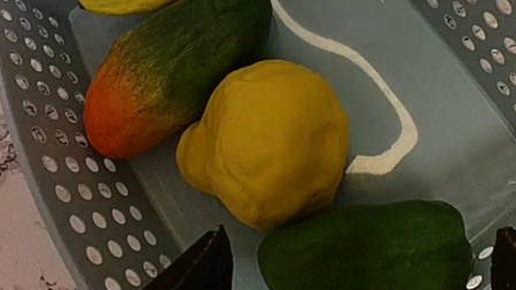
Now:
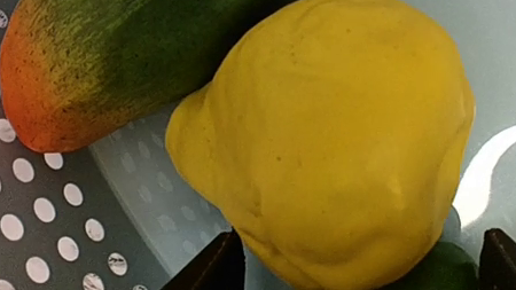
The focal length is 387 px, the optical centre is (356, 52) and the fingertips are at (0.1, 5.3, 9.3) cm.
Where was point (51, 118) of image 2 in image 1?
[129, 119]
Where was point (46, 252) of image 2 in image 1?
[105, 213]
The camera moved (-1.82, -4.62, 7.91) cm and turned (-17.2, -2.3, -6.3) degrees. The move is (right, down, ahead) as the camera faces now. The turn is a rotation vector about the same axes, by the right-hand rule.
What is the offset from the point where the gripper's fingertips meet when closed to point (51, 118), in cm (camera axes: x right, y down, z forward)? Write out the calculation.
In image 1: (129, 119)
Lens distortion: noticeable, but triangulation still works here
Corrected for the turn = (129, 119) rotated by (17.2, 2.3, 6.3) degrees = (149, -22)
Disparity in y = -22 − 118 = -140 px
Pixels from centre = -22 − 52 = -74 px
Depth = (focal length × move down − pixels from centre × move ahead) / disparity = (387 × (-4.62) − (-74) × 7.91) / (-140) = (-1787.94 − (-585.34)) / (-140) = -1202.6 / (-140) = 8.6 cm
Right of the camera ≈ -8.7 cm
Down from the camera ≈ 1.9 cm
Offset = (right, down, depth) − fingertips = (-8.7, 1.9, 8.6) − (0.1, 5.3, 9.3) = (-8.8, -3.4, -0.7) cm
Would closing now pinch that exact spot? no
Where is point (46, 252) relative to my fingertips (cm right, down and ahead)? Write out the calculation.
In image 1: (105, 213)
Lens distortion: too large to triangulate
Estimated depth ≈ 8.3 cm
Right of the camera ≈ -9.7 cm
Down from the camera ≈ 6.3 cm
Offset = (right, down, depth) − fingertips = (-9.7, 6.3, 8.3) − (0.1, 5.3, 9.3) = (-9.8, 1.0, -1.0) cm
Would closing now pinch that exact spot? no
